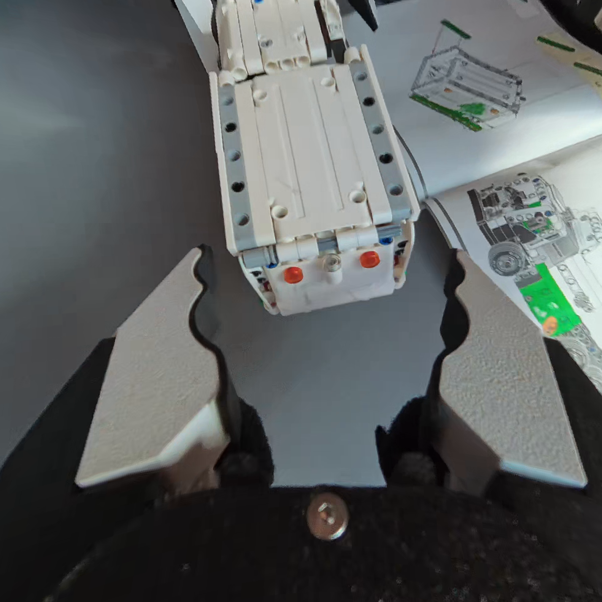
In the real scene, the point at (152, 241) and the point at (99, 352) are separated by 19.0 centimetres, point to point.
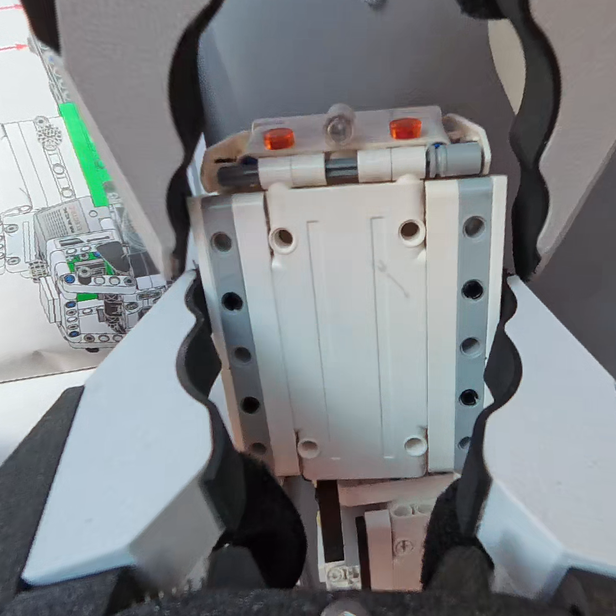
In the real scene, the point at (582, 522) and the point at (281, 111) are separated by 18.8 centimetres, point to point.
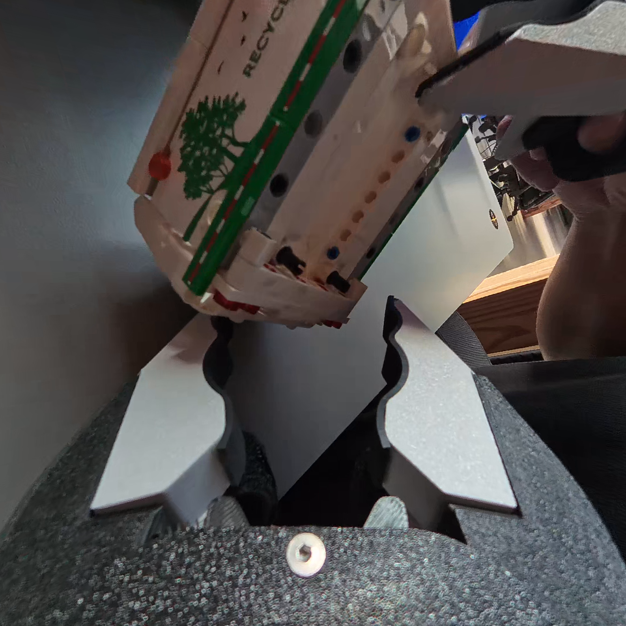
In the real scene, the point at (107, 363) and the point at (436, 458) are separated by 11.2 centimetres, point to point.
